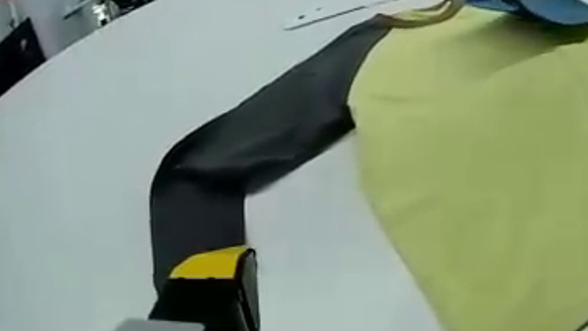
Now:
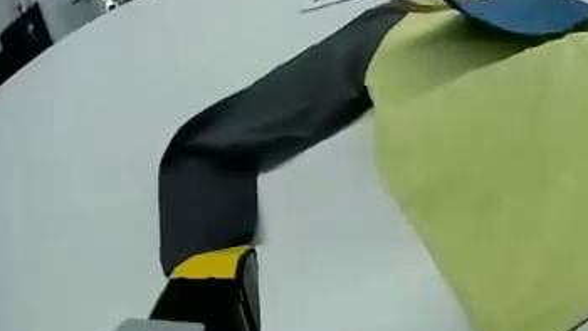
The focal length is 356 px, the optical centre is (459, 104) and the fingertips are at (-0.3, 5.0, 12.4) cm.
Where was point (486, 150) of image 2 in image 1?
[472, 167]
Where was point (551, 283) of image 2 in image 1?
[536, 298]
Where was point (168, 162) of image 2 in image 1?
[159, 185]
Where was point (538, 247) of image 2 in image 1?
[523, 263]
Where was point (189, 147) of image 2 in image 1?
[178, 169]
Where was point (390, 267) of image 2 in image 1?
[374, 290]
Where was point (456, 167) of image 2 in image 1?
[440, 185]
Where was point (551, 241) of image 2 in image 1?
[537, 256]
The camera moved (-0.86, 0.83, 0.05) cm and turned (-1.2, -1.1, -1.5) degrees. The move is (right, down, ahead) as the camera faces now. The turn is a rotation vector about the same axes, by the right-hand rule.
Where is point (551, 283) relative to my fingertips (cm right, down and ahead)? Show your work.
Match in image 1: (536, 298)
Lens distortion: too large to triangulate
Depth by eye ≈ 17.5 cm
Right of the camera ≈ 5.1 cm
Down from the camera ≈ 10.0 cm
From the fingertips = (right, down, depth) - fingertips = (5.1, 10.0, 17.5) - (-0.3, 5.0, 12.4) = (5.4, 5.0, 5.1) cm
If I closed now, would that point be between the fingertips? no
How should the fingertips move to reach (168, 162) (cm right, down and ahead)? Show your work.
Match in image 1: (159, 185)
Lens distortion: too large to triangulate
Depth by eye ≈ 22.4 cm
Right of the camera ≈ -24.8 cm
Down from the camera ≈ 4.9 cm
From the fingertips = (right, down, depth) - fingertips = (-24.8, 4.9, 22.4) - (-0.3, 5.0, 12.4) = (-24.5, -0.1, 10.0) cm
If I closed now, would that point be between the fingertips? no
